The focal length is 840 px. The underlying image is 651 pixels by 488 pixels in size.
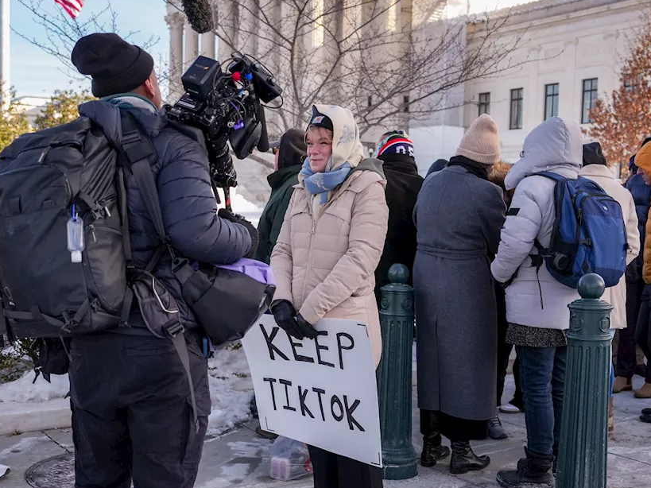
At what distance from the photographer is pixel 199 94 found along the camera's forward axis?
270 centimetres

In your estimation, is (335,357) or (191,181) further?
(335,357)

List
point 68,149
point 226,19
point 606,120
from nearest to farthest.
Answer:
point 68,149, point 226,19, point 606,120

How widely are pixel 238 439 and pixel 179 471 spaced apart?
300 cm

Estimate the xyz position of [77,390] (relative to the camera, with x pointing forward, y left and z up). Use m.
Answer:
(2.70, 0.80, -0.47)

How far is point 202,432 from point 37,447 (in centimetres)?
302

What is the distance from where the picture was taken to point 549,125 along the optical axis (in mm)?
4763

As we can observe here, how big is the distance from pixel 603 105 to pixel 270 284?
32111 mm

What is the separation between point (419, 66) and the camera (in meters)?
11.1

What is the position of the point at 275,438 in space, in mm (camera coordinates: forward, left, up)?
(5530, 330, -1279)

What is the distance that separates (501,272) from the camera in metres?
4.67

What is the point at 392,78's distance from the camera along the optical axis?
40.1 ft

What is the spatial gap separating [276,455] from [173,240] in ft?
8.65

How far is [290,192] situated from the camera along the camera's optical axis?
17.9 feet

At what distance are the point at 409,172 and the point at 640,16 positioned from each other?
34.3 m

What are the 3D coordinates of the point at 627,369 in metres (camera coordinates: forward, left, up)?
(7.34, -2.64, -1.10)

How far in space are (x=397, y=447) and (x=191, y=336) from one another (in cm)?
243

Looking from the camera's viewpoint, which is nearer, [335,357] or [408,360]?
[335,357]

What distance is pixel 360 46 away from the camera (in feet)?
39.8

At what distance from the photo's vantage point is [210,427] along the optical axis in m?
5.75

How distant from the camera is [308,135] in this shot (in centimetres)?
403

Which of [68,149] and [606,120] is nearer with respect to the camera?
[68,149]

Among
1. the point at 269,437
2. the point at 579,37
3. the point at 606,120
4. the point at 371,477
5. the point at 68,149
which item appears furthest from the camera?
the point at 579,37
